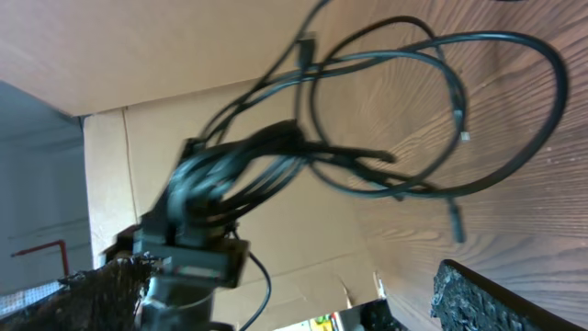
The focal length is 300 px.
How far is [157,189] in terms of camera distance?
93.3cm

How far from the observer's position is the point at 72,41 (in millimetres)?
607

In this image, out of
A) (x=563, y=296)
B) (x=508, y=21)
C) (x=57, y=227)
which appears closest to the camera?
(x=508, y=21)

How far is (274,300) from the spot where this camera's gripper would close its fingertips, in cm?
86.0

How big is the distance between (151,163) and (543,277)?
971 millimetres

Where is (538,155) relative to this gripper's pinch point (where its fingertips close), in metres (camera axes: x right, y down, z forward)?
(0.225, -0.042, 0.174)

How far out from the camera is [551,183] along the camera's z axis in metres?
0.264

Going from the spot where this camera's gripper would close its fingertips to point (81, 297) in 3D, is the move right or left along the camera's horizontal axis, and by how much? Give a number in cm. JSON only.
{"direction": "left", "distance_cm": 4.7}

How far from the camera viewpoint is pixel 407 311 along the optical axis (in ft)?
2.410

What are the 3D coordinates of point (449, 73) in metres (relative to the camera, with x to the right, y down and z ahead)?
(0.188, -0.108, 0.352)

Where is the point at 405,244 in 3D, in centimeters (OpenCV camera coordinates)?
(24.1, 16.9, 62.8)

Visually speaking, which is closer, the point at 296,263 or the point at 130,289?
the point at 130,289

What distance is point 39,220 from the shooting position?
2.549 metres

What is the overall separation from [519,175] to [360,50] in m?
0.378

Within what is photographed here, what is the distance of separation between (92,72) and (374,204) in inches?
30.32

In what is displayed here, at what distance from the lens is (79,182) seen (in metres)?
2.674

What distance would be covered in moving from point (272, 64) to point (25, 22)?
0.566 metres

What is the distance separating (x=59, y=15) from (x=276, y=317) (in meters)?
0.871

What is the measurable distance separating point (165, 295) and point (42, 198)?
125.33 inches

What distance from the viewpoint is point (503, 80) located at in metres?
0.282

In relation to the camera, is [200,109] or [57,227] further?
[57,227]

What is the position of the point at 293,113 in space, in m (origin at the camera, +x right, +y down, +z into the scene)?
(0.007, -0.171, 1.015)

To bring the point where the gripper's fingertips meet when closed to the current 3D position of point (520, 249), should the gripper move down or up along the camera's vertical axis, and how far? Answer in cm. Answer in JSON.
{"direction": "down", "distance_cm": 5.8}

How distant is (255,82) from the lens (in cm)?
103.2

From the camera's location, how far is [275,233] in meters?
0.921

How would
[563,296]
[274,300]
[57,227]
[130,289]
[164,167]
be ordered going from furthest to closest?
[57,227] → [164,167] → [274,300] → [563,296] → [130,289]
